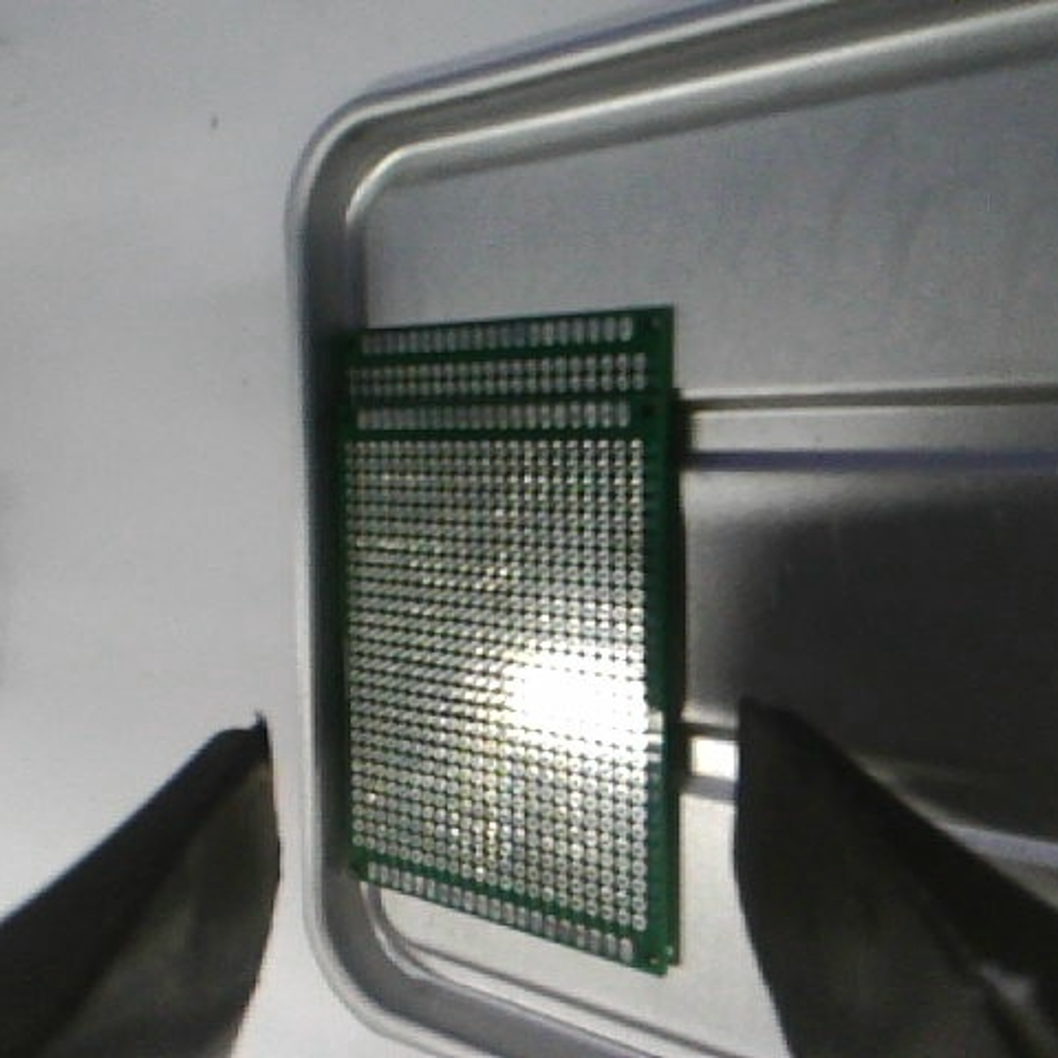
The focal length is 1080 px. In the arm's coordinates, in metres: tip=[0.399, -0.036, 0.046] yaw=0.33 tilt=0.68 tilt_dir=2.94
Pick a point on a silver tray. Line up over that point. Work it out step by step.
Silver tray: at (909, 219)
Where the gripper would land: (672, 726)
Gap right in the image ≈ 0.032 m
Gap up in the image ≈ 0.063 m
Image right, in the arm's axes = (cos(yaw), sin(yaw)) = (cos(0.33), sin(0.33)) = (0.946, 0.324)
Image up, in the arm's axes = (-sin(yaw), cos(yaw)) = (-0.324, 0.946)
Move = gap right × image right + gap up × image up = 0.032 × (0.946, 0.324) + 0.063 × (-0.324, 0.946) = (0.010, 0.070) m
Target = tip + move = (0.399, -0.036) + (0.010, 0.070) = (0.409, 0.034) m
Length of the move = √(0.010² + 0.070²) = 0.071 m
Lined up already (within 0.02 m)? 0.071 ≥ 0.02, so no
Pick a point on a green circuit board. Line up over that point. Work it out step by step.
Green circuit board: at (505, 446)
Where the gripper would land: (672, 726)
Gap right in the image ≈ -0.026 m
Gap up in the image ≈ 0.039 m
Image right, in the arm's axes = (cos(yaw), sin(yaw)) = (cos(0.33), sin(0.33)) = (0.946, 0.324)
Image up, in the arm's axes = (-sin(yaw), cos(yaw)) = (-0.324, 0.946)
Move = gap right × image right + gap up × image up = -0.026 × (0.946, 0.324) + 0.039 × (-0.324, 0.946) = (-0.037, 0.028) m
Target = tip + move = (0.399, -0.036) + (-0.037, 0.028) = (0.362, -0.008) m
Length of the move = √((-0.037)² + 0.028²) = 0.046 m
Lined up already (within 0.02 m)? 0.046 ≥ 0.02, so no
